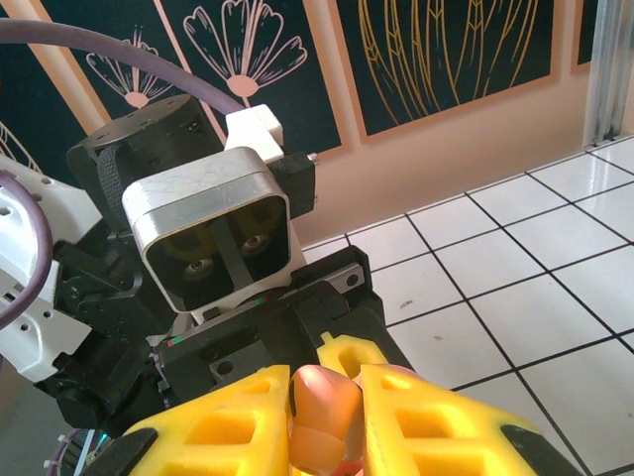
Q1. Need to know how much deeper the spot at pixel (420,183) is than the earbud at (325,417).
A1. 602 mm

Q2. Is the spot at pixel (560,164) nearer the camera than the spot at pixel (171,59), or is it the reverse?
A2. the spot at pixel (171,59)

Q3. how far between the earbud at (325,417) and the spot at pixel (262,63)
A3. 552 mm

